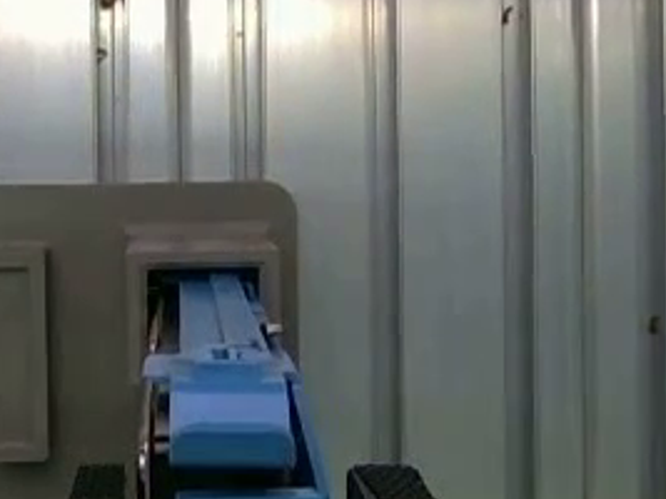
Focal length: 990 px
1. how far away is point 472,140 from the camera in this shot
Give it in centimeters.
The depth is 30.4 cm.
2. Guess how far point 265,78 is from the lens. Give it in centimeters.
That's 29.0 cm.
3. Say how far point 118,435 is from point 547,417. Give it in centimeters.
Best guess: 12.8 cm.
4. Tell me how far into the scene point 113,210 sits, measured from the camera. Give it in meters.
Close to 0.279 m.
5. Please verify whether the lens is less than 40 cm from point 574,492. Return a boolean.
true
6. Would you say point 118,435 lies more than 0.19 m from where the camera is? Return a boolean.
true
